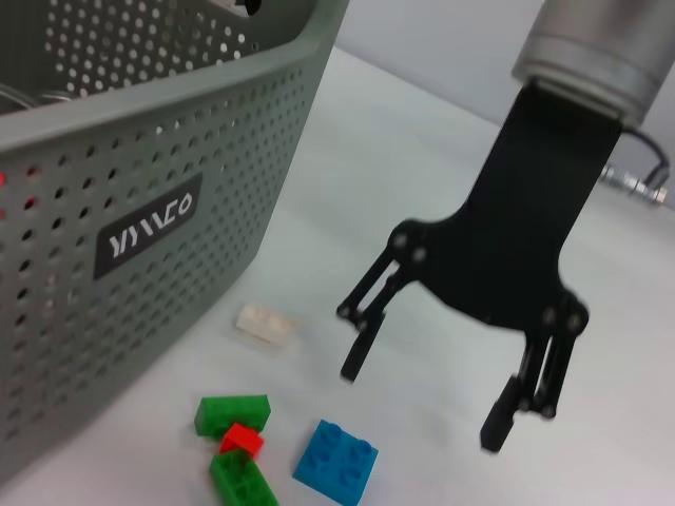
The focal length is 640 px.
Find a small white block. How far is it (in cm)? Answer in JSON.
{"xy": [265, 325], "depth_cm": 34.7}
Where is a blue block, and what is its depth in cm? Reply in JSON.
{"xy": [336, 464], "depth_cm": 28.8}
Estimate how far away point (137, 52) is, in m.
0.410
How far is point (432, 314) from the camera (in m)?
0.427
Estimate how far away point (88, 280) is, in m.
0.209
